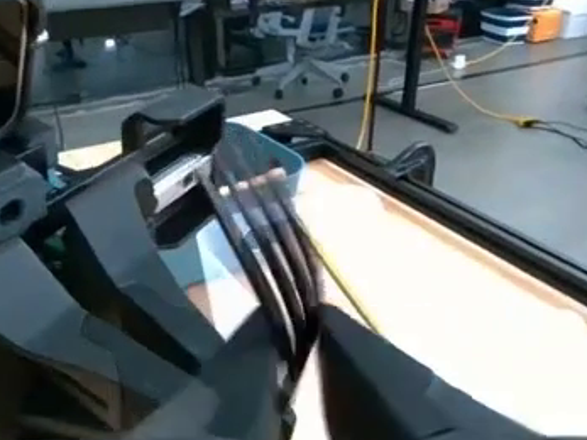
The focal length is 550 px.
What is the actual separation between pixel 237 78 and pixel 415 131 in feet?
4.002

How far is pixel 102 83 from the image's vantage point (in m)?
3.300

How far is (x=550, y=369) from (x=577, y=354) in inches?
1.05

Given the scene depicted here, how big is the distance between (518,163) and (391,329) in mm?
2658

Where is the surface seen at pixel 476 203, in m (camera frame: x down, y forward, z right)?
(-0.068, 2.421, 0.780)

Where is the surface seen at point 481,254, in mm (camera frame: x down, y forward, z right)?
(30, 483, 160)

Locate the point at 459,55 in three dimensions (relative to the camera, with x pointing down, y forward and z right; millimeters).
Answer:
(-1265, 4326, 1262)

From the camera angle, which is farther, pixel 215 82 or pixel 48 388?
pixel 215 82

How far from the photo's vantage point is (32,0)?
12.1cm

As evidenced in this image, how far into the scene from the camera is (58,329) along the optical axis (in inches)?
4.61

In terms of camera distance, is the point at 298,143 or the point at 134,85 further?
the point at 134,85

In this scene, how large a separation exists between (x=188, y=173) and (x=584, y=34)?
6018mm

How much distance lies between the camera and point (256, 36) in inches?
140.53

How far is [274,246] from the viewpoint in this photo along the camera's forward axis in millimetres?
99

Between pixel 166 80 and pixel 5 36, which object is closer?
pixel 5 36

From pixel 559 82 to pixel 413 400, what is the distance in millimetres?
4515

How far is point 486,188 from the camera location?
2.556m

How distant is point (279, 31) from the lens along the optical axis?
10.930ft

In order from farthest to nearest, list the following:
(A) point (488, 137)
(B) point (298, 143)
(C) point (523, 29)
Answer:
1. (C) point (523, 29)
2. (A) point (488, 137)
3. (B) point (298, 143)

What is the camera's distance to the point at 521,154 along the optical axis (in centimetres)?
292.3

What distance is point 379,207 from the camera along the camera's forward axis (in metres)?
0.553

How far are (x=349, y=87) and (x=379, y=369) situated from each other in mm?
3760

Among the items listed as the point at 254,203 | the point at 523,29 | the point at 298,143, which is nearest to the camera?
the point at 254,203
